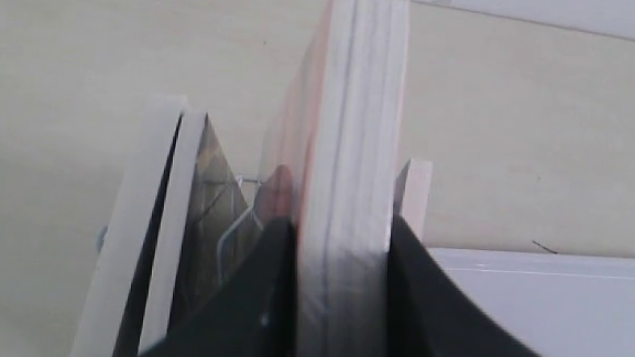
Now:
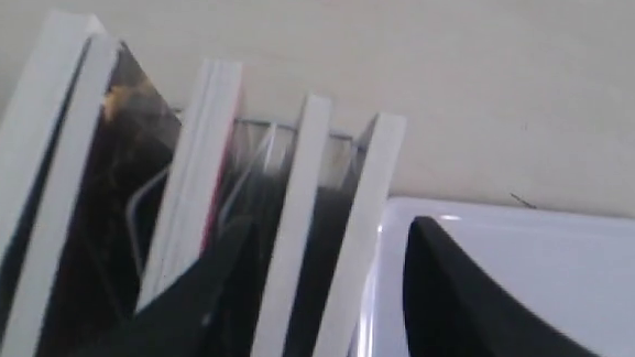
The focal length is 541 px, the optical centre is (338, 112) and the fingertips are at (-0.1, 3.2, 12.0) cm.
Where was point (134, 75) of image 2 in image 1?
[213, 141]
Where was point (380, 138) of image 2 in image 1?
[412, 180]
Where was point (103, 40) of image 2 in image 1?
[190, 113]
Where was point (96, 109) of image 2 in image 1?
[192, 166]
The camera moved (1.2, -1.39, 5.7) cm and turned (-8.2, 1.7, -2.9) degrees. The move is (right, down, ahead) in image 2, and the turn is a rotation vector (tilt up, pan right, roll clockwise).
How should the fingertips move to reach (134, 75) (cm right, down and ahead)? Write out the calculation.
In image 1: (213, 141)
Lens distortion: small
Without the rotation = (213, 141) rotated by (8.2, -1.7, 2.9) degrees = (196, 57)
Shift in x = 196 - 134 = 62 px
Pixels from centre = 196 - 338 = -142 px
Depth = (focal length · move right - pixels from centre · move ahead) / shift = (541 · 1.2 - (-142) · 5.7) / 62 = (649.2 - (-809.4)) / 62 = 1458.6 / 62 = 23.5 cm
Right of the camera = (x - centre x) · depth / focal length = (134 - 338) · 23.5 / 541 = -8.9 cm
Down from the camera = (y - centre y) · depth / focal length = (75 - 112) · 23.5 / 541 = -1.6 cm
Offset = (right, down, depth) - fingertips = (-8.9, -1.6, 23.5) - (-0.1, 3.2, 12.0) = (-8.8, -4.8, 11.5) cm
Would the fingertips close on that exact spot? no
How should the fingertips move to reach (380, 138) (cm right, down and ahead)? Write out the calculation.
In image 1: (412, 180)
Lens distortion: small
Without the rotation = (412, 180) rotated by (8.2, -1.7, 2.9) degrees = (394, 105)
Shift in y = 105 - 138 = -33 px
Pixels from centre = 105 - 112 = -7 px
Depth = (focal length · move down - pixels from centre · move ahead) / shift = (541 · (-1.39) - (-7) · 5.7) / (-33) = (-751.99 - (-39.9)) / (-33) = -712.09 / (-33) = 21.6 cm
Right of the camera = (x - centre x) · depth / focal length = (380 - 338) · 21.6 / 541 = 1.7 cm
Down from the camera = (y - centre y) · depth / focal length = (138 - 112) · 21.6 / 541 = 1.0 cm
Offset = (right, down, depth) - fingertips = (1.7, 1.0, 21.6) - (-0.1, 3.2, 12.0) = (1.8, -2.2, 9.6) cm
Would the fingertips close on that exact spot? no
